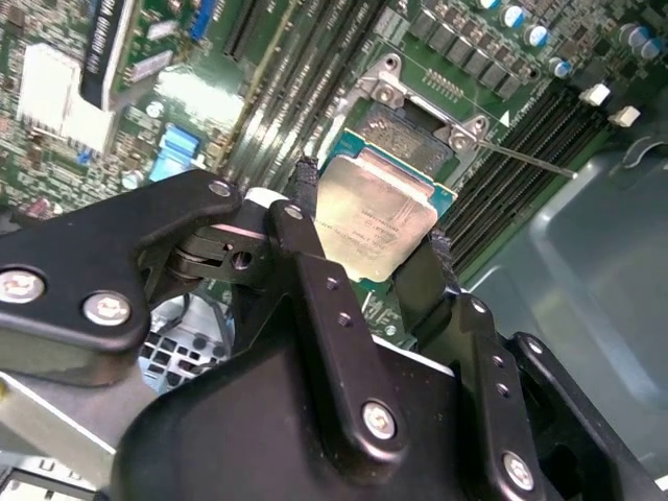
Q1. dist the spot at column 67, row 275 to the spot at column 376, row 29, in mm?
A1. 176 millimetres

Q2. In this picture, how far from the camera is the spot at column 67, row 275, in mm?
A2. 62 millimetres

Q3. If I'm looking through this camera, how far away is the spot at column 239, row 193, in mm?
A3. 109 millimetres

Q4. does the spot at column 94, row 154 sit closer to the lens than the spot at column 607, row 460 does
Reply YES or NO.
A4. NO

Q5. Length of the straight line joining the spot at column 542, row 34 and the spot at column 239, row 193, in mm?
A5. 160 millimetres

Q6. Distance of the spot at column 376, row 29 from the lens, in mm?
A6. 190 millimetres

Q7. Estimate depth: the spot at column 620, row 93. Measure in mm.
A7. 197 millimetres

